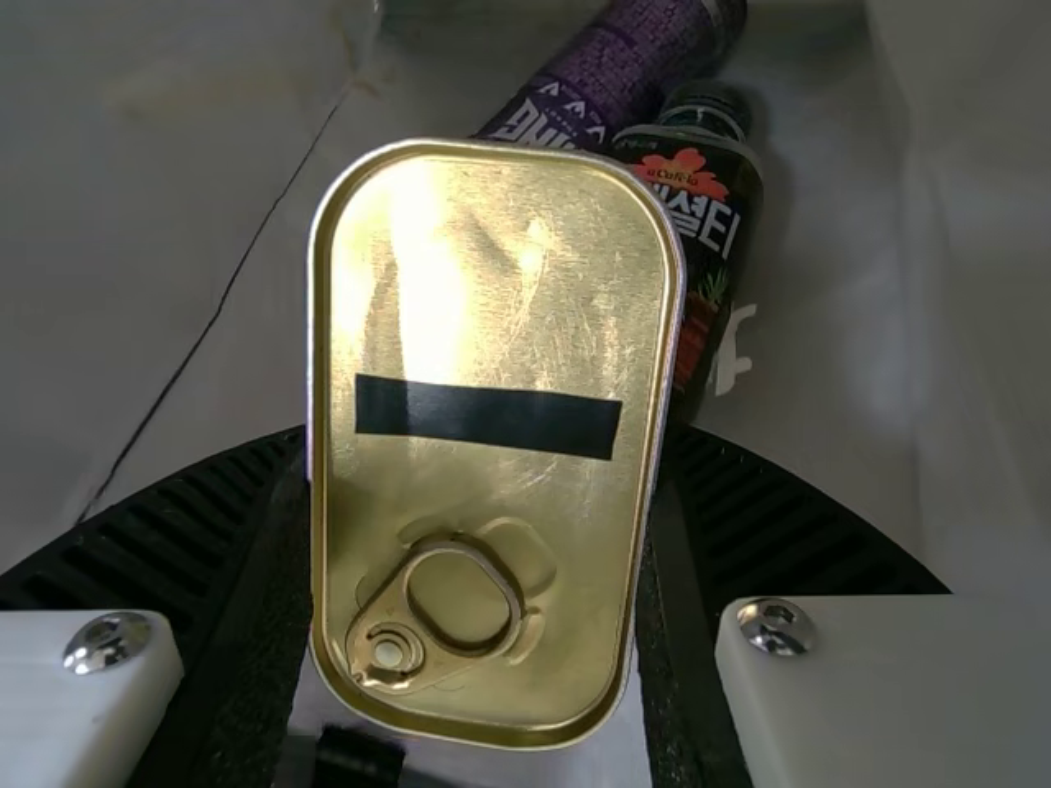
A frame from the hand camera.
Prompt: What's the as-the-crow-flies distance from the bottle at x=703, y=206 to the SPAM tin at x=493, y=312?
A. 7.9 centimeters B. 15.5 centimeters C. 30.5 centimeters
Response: B

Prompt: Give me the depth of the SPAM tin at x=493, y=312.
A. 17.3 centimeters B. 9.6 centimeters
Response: B

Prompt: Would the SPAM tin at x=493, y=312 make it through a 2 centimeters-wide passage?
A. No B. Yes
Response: A

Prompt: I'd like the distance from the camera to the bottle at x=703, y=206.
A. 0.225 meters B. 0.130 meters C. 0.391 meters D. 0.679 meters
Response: A

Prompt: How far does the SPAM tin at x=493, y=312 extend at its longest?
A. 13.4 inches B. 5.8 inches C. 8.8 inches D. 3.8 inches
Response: D

